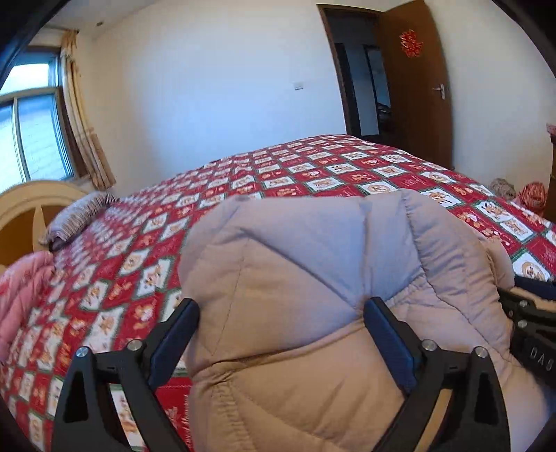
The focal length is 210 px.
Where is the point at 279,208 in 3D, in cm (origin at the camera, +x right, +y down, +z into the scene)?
(0.0, -1.8, 12.2)

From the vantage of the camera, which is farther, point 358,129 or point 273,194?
point 358,129

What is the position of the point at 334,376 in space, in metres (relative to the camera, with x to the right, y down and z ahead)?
(0.023, 0.057, 0.075)

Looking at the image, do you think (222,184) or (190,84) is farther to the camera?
(190,84)

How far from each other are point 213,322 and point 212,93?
2.180 m

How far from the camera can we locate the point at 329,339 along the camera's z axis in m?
0.092

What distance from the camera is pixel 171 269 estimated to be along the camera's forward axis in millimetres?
342

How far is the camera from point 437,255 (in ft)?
0.317

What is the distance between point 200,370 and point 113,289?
1.308 ft

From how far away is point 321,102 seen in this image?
72.80 inches

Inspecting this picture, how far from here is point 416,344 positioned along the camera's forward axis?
62 millimetres

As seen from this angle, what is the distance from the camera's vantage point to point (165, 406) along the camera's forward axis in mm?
142

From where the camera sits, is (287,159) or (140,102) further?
(140,102)

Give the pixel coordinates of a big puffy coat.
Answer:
(313, 296)

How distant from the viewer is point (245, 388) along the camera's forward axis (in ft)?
0.255

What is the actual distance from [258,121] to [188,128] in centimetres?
68.4

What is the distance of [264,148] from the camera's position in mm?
1179

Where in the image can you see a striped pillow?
(78,212)

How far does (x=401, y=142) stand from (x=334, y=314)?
9.491 feet
